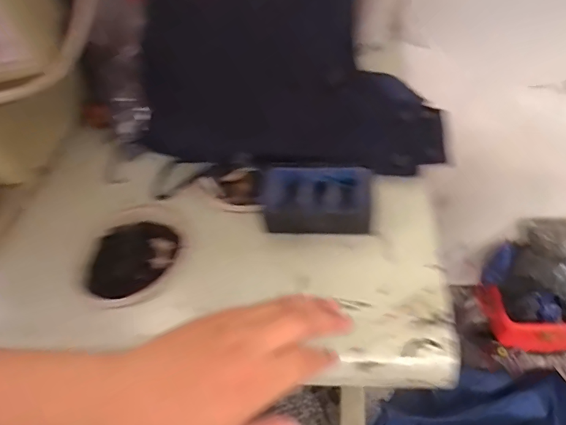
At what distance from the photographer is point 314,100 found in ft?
1.44

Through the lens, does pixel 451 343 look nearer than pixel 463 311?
Yes

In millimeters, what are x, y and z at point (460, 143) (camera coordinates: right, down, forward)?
(312, -120, 761)

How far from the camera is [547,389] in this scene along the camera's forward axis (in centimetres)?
95.4

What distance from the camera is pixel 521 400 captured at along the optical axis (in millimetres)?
920

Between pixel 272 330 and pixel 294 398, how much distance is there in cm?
83.3

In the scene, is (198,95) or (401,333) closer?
(401,333)

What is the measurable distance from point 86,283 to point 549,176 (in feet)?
2.65

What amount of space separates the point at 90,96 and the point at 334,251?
1.049 feet

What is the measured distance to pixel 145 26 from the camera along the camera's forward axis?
1.577 feet

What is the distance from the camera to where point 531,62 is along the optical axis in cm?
65.7

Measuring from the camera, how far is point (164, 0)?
0.47 metres

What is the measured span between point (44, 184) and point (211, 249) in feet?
0.64

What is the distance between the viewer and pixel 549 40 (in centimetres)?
63.5

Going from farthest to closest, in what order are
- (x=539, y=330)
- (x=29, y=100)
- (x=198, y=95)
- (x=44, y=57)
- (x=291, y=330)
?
(x=539, y=330) > (x=198, y=95) > (x=29, y=100) > (x=44, y=57) > (x=291, y=330)

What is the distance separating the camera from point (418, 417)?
3.054ft

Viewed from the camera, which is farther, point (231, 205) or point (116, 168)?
point (116, 168)

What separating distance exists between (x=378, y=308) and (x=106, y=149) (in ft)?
1.09

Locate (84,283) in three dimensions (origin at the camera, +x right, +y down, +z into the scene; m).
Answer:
(-0.172, 0.062, 0.406)

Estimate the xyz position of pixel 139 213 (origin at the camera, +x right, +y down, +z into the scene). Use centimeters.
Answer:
(-13.7, 0.1, 44.1)

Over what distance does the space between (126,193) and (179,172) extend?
56 mm

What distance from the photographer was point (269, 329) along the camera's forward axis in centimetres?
26.5

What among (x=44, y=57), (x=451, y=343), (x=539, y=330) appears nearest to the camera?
(x=451, y=343)
